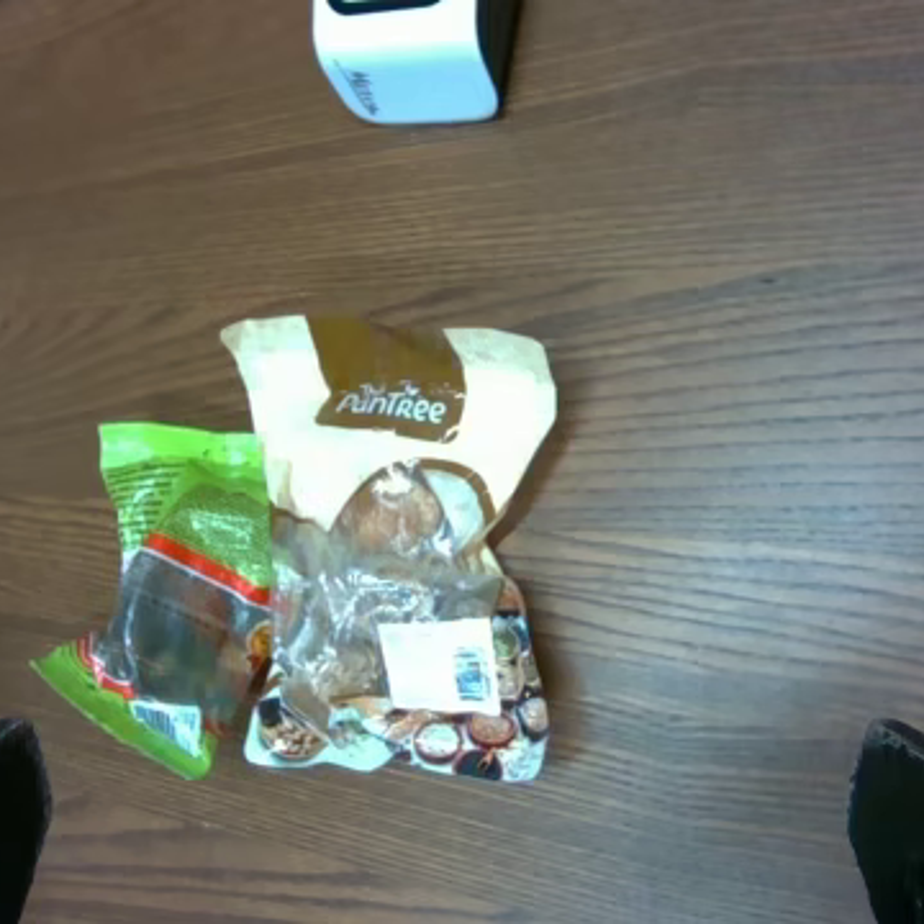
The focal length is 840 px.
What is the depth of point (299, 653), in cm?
37.2
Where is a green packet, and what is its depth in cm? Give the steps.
Pixel: (157, 676)
Edges: (128, 742), (215, 433)
Size in pixels = sqrt((215 - 128)^2 + (742 - 433)^2) = 321 px
Physical size ≈ 15.5 cm
Distance = focal length * physical size / size in pixels = 840 * 15.5 / 321 = 40.6 cm
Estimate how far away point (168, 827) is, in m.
0.436
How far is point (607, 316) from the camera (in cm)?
38.8
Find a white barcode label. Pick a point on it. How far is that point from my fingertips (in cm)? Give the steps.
Where the fingertips would meet: pixel (442, 763), depth ≈ 9.5 cm
White barcode label: pixel (437, 653), depth ≈ 35.1 cm
Ahead = object depth - fingertip depth = 35.1 - 9.5 = 25.6 cm
Right of the fingertips ≈ -0.3 cm
Down from the fingertips ≈ 4.7 cm
Distance = sqrt(ahead^2 + right^2 + down^2) = sqrt(25.6^2 + (-0.3)^2 + 4.7^2) = 26.0 cm
